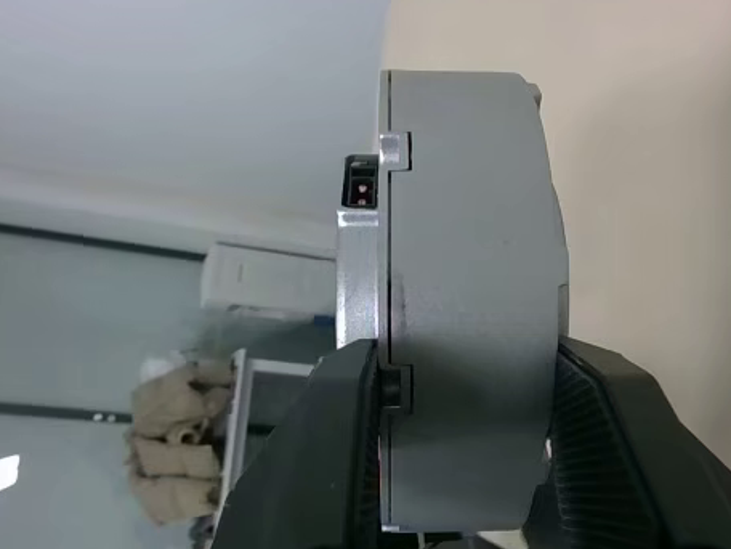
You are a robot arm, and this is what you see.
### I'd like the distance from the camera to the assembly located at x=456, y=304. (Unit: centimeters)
9

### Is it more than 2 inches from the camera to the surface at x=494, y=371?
Yes.

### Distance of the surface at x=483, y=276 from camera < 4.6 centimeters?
No.

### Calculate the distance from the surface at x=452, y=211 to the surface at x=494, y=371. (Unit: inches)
1

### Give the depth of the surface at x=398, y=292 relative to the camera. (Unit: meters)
0.09

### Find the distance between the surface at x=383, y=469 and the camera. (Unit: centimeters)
10

